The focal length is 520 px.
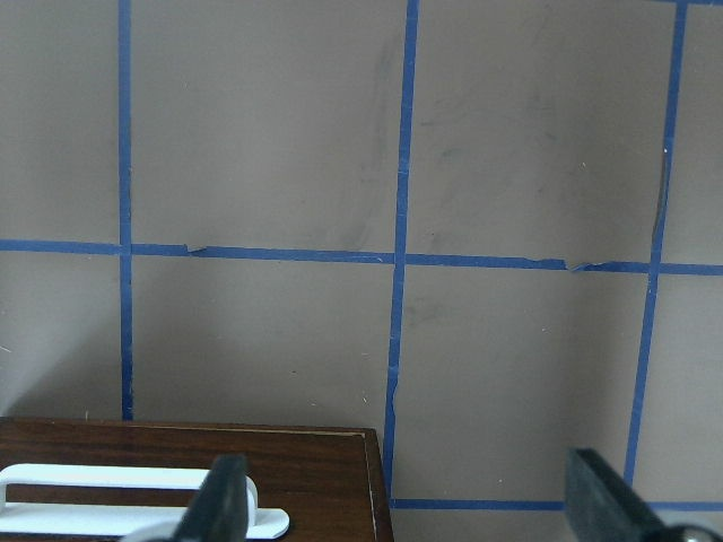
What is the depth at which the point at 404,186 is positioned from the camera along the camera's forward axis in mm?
467

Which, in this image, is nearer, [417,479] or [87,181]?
[87,181]

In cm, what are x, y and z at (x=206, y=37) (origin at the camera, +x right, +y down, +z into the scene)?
(-13.8, -19.6, 44.4)

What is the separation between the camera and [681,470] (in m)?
0.513

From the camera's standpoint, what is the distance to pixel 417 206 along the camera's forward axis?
470mm

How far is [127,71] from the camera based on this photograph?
445mm

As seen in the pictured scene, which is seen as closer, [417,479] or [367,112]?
[367,112]

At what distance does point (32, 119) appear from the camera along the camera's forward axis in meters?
0.446

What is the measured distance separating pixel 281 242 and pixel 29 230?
221 mm

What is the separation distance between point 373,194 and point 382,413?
0.673 ft

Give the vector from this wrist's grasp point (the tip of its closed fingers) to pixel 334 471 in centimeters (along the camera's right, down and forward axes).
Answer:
(-3.7, 10.1, 25.3)

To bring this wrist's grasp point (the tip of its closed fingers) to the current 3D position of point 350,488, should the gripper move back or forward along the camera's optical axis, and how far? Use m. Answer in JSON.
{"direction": "forward", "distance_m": 0.229}

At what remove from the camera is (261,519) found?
33.4 centimetres

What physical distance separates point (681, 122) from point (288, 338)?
16.03 inches

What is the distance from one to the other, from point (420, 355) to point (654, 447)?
0.823 feet

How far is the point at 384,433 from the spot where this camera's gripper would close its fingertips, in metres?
0.350

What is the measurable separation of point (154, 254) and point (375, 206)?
0.664ft

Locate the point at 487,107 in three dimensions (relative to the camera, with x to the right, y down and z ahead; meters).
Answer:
(0.105, -0.141, 0.461)

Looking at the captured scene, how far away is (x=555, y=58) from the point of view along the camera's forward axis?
18.04 inches

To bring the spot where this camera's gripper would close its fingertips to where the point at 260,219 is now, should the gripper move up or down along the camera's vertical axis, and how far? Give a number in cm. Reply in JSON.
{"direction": "up", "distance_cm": 10.3}

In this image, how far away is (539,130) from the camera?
0.466 meters

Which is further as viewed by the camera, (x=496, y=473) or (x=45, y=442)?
(x=496, y=473)

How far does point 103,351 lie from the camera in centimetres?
47.4

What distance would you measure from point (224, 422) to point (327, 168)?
254mm

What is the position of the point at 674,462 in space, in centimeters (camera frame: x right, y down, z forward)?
(30.3, 19.2, 51.2)
